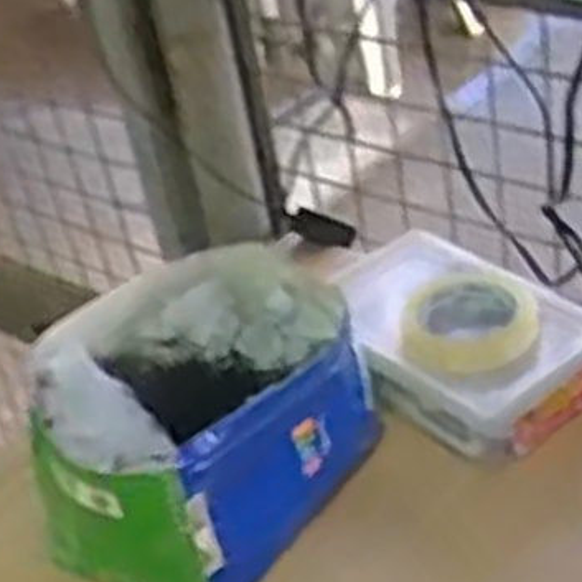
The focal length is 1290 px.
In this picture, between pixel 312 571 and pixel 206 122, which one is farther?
pixel 206 122

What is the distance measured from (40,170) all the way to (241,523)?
79.1 cm

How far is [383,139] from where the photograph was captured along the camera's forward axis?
4.026 feet

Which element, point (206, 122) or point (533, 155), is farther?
point (206, 122)

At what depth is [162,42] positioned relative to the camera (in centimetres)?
123.4

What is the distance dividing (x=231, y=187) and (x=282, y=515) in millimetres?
484

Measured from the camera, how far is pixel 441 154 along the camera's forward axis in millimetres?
1180

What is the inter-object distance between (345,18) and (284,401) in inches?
14.90

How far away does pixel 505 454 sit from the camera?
0.980m

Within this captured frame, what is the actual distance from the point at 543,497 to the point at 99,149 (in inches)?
28.89

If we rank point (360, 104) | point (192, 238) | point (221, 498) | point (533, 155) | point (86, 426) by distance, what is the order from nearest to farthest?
point (221, 498) → point (86, 426) → point (533, 155) → point (360, 104) → point (192, 238)

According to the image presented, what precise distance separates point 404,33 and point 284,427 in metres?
0.400

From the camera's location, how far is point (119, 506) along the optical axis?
851 mm

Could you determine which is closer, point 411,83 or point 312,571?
point 312,571

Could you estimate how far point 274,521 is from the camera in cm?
90.1

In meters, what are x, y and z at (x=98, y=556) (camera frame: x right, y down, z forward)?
(-0.134, 0.186, 0.926)

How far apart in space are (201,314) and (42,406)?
13.5 centimetres

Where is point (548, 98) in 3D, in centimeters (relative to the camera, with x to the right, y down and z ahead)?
(21.5, -16.2, 106.0)

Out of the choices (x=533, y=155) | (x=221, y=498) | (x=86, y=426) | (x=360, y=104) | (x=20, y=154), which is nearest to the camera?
(x=221, y=498)

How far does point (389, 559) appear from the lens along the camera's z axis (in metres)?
0.900

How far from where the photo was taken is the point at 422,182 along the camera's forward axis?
1.220 m

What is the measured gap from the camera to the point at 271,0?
1173mm

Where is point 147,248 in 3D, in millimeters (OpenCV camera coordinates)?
(-162, -49, 1504)
